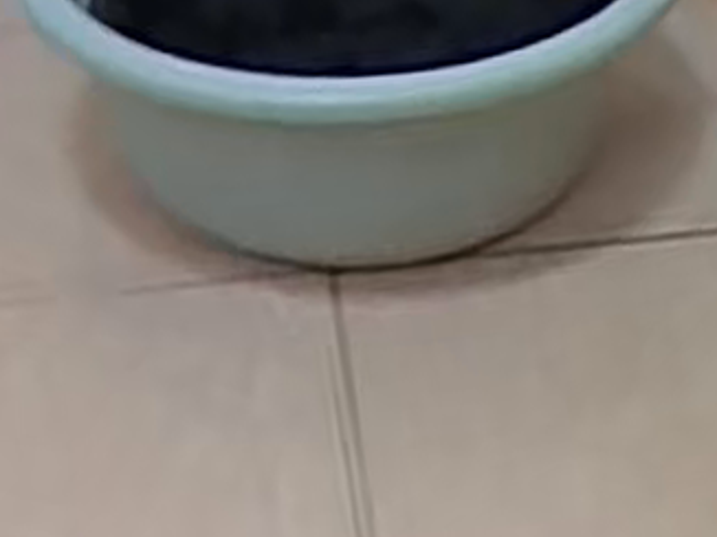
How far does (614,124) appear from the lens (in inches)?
42.21

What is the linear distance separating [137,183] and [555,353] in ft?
0.839

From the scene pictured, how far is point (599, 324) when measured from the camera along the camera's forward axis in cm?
97.5

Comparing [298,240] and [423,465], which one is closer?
[423,465]

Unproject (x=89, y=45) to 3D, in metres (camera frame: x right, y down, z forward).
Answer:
(-0.142, -0.118, 0.941)

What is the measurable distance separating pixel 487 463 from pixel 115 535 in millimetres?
186

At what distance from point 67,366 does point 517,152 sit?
0.879 ft

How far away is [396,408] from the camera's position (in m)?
0.924

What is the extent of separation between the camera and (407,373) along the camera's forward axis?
0.953 m

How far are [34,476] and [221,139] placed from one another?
0.661ft

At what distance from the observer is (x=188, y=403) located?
93.3cm

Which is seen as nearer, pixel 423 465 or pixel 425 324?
pixel 423 465

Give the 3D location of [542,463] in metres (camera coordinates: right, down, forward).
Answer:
(0.092, 0.098, 0.885)

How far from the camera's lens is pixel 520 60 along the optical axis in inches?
36.37

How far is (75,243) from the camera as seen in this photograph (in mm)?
1051

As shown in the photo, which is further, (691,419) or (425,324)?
(425,324)

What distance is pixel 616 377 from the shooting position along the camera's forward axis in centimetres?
94.1

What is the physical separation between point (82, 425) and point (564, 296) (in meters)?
0.281

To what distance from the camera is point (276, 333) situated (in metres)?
0.979

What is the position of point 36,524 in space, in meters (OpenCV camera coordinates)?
(-0.157, 0.125, 0.874)

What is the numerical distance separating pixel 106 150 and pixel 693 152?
1.197 feet
